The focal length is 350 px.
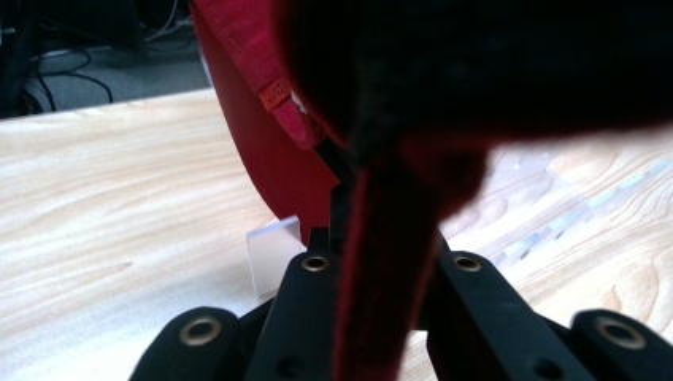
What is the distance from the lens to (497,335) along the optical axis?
0.056 metres

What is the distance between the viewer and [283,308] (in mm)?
62

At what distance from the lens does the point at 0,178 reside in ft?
0.782

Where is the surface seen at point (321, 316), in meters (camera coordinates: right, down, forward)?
(-0.003, 0.022, 0.060)

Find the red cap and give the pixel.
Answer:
(262, 151)

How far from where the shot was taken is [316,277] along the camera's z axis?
0.234ft

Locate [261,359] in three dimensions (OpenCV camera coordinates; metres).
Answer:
(-0.011, 0.025, 0.051)

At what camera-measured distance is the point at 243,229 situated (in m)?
0.337

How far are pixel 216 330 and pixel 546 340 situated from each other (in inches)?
2.12

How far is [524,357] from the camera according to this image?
0.051 metres

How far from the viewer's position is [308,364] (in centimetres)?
5.0

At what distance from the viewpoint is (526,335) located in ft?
0.183
